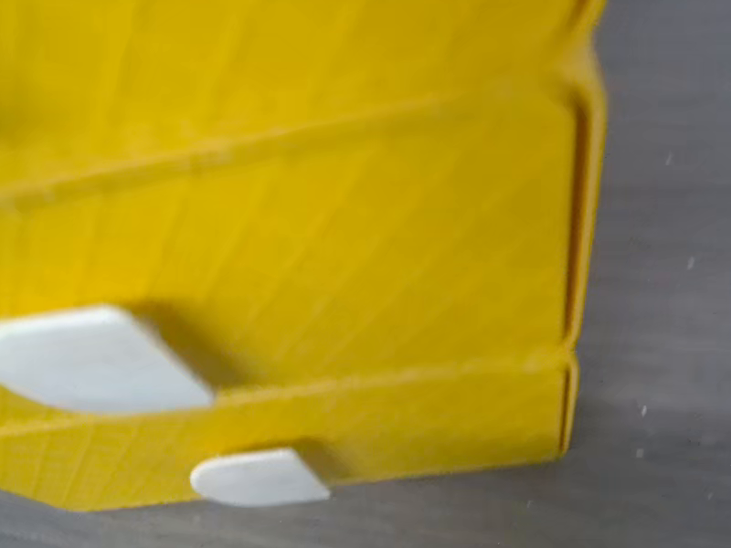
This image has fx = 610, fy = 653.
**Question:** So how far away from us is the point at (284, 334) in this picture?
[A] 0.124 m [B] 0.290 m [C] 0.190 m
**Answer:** A

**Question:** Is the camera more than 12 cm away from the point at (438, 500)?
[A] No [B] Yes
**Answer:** B

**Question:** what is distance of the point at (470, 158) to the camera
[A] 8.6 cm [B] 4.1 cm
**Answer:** A

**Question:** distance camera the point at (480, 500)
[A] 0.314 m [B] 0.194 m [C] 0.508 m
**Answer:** B

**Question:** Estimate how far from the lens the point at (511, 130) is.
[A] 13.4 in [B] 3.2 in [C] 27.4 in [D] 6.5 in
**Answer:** B

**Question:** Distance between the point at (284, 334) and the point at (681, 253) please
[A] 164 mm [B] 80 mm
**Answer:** A

